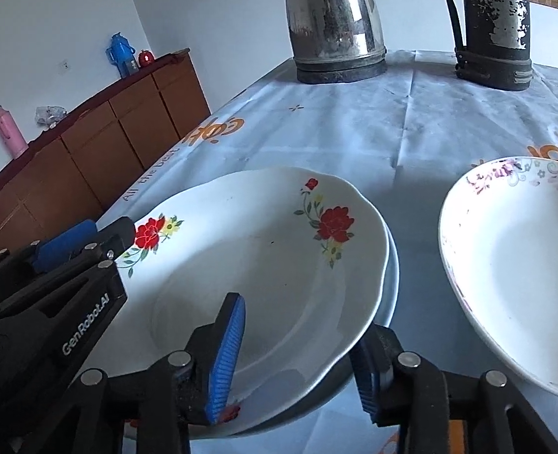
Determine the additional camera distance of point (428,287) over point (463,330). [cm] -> 2.5
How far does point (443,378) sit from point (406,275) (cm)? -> 10.3
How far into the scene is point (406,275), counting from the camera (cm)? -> 16.2
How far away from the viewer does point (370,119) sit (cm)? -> 30.8
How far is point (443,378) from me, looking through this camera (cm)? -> 6.4
